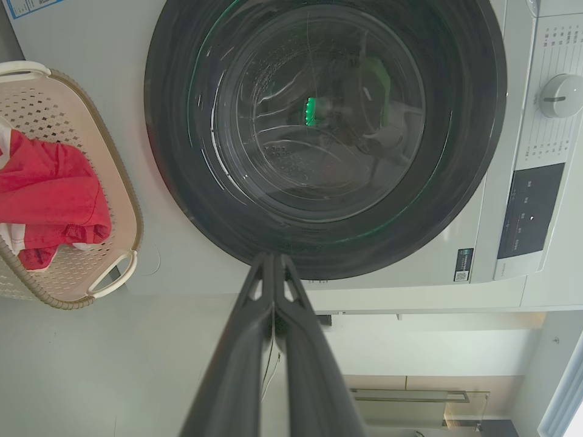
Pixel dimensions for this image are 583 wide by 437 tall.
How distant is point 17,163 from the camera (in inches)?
12.41

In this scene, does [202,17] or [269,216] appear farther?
[269,216]

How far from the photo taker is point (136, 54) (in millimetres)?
393

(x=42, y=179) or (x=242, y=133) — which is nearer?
(x=42, y=179)

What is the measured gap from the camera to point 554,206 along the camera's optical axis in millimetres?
457

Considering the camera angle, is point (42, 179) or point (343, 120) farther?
point (343, 120)

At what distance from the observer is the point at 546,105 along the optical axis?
395mm

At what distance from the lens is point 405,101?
42.0 cm

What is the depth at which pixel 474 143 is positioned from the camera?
388 mm

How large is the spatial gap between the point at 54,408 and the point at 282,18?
67.5 centimetres

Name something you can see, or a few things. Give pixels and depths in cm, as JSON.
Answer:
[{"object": "white washing machine", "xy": [502, 152], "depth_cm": 41.9}]

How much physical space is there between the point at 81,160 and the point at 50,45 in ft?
0.568

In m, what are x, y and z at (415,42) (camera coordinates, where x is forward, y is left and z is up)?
(0.378, -0.154, 0.219)

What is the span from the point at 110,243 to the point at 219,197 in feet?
0.604

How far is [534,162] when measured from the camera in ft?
1.401

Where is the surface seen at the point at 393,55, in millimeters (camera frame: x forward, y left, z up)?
(401, -135, 215)

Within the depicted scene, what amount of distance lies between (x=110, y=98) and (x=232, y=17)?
0.207 m

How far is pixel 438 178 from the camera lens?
0.412 metres
